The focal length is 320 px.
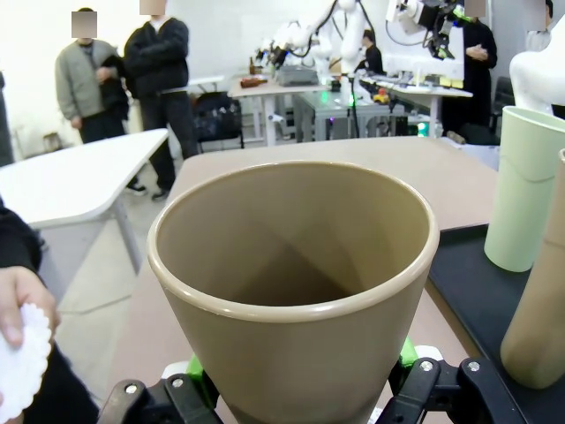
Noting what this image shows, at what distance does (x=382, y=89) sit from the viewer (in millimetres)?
1927

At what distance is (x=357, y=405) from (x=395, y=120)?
2.07m

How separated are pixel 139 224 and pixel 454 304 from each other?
7.219 feet

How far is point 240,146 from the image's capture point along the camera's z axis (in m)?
2.84

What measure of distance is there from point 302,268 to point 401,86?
2.16m

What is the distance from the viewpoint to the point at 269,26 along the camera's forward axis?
4162 mm

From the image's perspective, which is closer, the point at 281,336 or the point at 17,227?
the point at 281,336

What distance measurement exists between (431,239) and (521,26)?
3815 millimetres

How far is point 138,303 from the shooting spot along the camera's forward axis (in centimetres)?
28.4

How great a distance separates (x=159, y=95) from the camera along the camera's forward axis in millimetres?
1980

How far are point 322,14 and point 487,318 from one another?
191.6 cm

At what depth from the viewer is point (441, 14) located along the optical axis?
508 mm

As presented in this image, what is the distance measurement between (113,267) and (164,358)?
171.4 cm

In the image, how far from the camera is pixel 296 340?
0.06 meters

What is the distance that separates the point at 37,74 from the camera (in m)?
3.40

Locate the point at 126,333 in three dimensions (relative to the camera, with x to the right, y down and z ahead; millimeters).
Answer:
(-138, 103, 251)

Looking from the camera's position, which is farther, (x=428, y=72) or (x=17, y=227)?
(x=428, y=72)

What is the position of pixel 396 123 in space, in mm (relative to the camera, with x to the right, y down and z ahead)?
(741, -607, 1932)

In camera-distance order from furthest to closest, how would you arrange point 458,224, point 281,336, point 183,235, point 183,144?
point 183,144
point 458,224
point 183,235
point 281,336

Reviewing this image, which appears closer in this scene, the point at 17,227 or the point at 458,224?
the point at 17,227

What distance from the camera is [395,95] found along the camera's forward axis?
6.496ft

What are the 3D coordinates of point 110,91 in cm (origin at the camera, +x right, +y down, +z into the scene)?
(-123.9, -91.0, 197.9)

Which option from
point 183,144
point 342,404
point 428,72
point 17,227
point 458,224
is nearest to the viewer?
point 342,404
